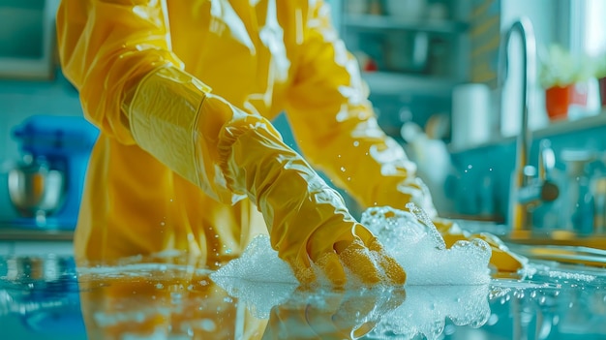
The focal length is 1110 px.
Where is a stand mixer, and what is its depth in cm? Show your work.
Pixel: (50, 170)
Endpoints: (39, 227), (61, 116)
Span in pixels = √((61 − 39)² + (227 − 116)²) = 113 px
Real span ≈ 34.8 cm
Distance = focal length × real span / span in pixels = 1110 × 34.8 / 113 = 341.8 cm
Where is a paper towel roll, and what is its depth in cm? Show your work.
Pixel: (470, 114)
Endpoints: (468, 146), (473, 83)
Span in pixels = √((473 − 468)² + (146 − 83)²) = 63 px
Real span ≈ 20.9 cm
Distance = focal length × real span / span in pixels = 1110 × 20.9 / 63 = 368.2 cm
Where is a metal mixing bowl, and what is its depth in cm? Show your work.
Pixel: (36, 189)
Endpoints: (9, 177), (63, 200)
Span in pixels = √((63 − 9)² + (200 − 177)²) = 59 px
Real span ≈ 17.8 cm
Distance = focal length × real span / span in pixels = 1110 × 17.8 / 59 = 334.9 cm
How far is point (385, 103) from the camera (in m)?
4.11
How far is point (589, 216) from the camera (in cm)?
273.3
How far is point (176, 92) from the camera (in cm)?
180.3
